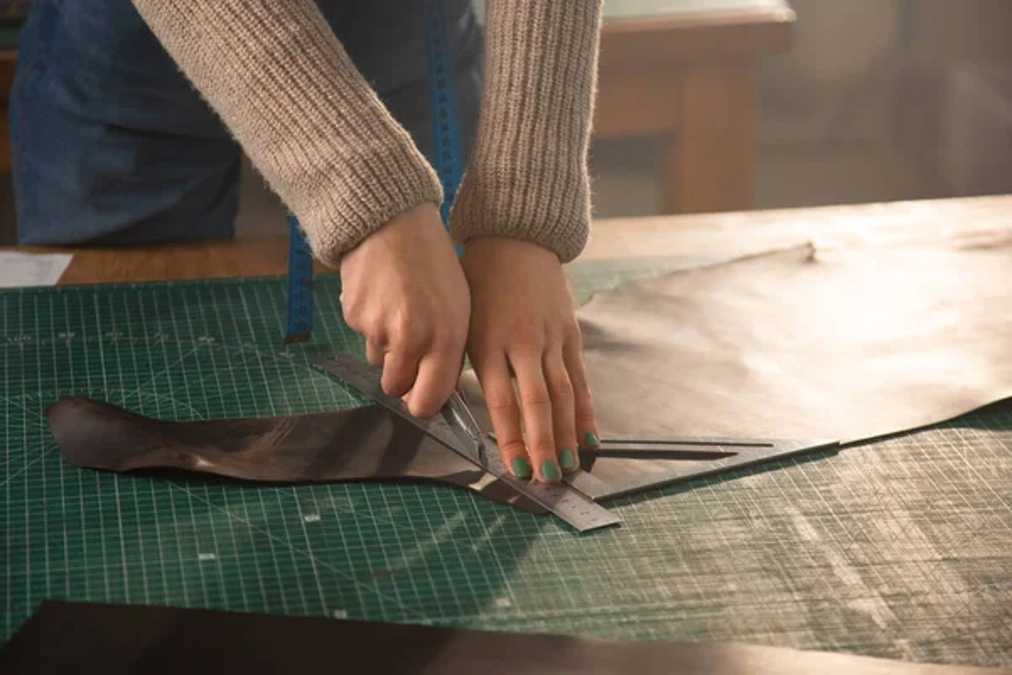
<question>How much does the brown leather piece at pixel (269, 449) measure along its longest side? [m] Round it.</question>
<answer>0.3</answer>
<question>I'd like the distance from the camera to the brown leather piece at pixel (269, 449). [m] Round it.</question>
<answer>1.4</answer>
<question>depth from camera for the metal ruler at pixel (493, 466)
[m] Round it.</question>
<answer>1.3</answer>
